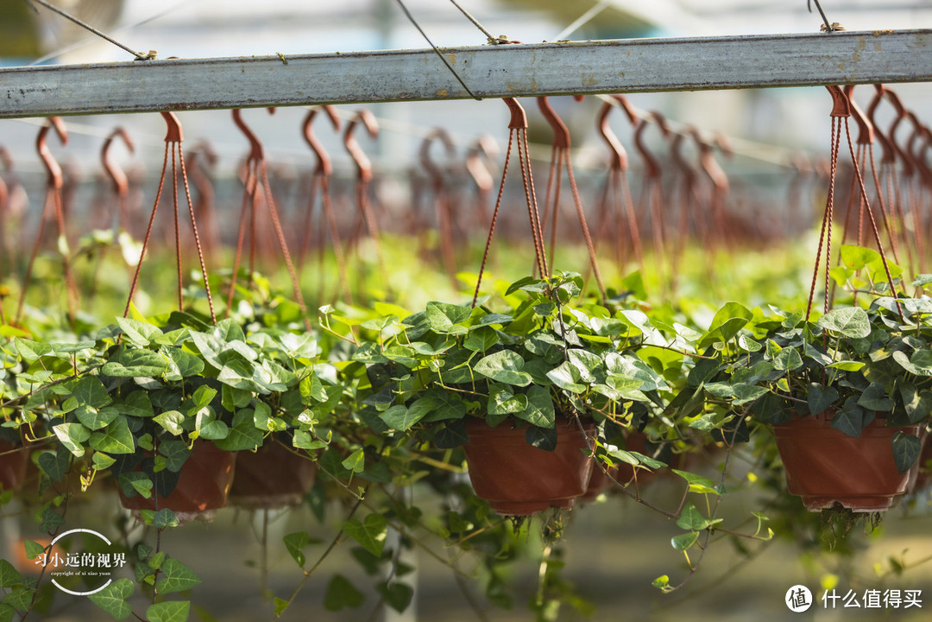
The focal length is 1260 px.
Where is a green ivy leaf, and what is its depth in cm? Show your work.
Pixel: (136, 364)
Edges: (102, 368), (166, 363)
Size in the image = sqrt((166 - 102)^2 + (368 - 363)^2) = 64 px
Physical size ≈ 6.9 cm
Depth = focal length * physical size / size in the image = 1260 * 6.9 / 64 = 135.8 cm
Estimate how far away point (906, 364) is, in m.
1.263
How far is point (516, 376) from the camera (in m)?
1.299
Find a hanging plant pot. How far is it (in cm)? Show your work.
Pixel: (840, 464)
Edges: (777, 448), (908, 480)
Size in the image = sqrt((908 - 777)^2 + (480 - 448)^2) = 135 px
Physical size ≈ 14.2 cm
Depth = focal length * physical size / size in the image = 1260 * 14.2 / 135 = 132.5 cm
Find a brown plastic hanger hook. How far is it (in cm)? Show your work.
Pixel: (893, 133)
Edges: (890, 90), (907, 176)
Size in the image = sqrt((907 - 890)^2 + (176 - 90)^2) = 88 px
Physical size ≈ 13.2 cm
Depth = focal length * physical size / size in the image = 1260 * 13.2 / 88 = 189.0 cm
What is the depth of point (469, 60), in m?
1.318
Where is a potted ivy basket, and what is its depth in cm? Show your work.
Pixel: (507, 388)
Edges: (353, 357), (647, 399)
Size in the image = sqrt((647 - 353)^2 + (399 - 357)^2) = 297 px
Physical size ≈ 31.6 cm
Depth = focal length * physical size / size in the image = 1260 * 31.6 / 297 = 134.1 cm
